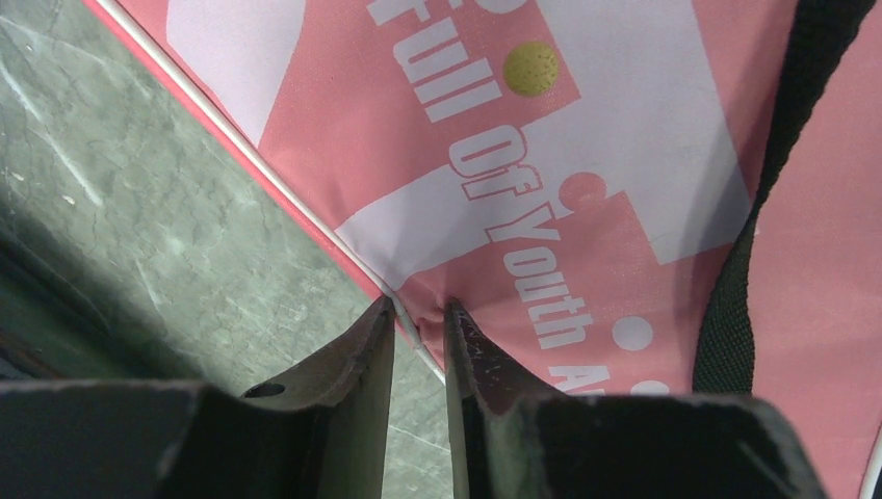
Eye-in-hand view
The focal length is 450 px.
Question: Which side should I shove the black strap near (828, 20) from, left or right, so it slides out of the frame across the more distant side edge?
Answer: right

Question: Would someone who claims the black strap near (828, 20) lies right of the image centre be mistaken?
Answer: no

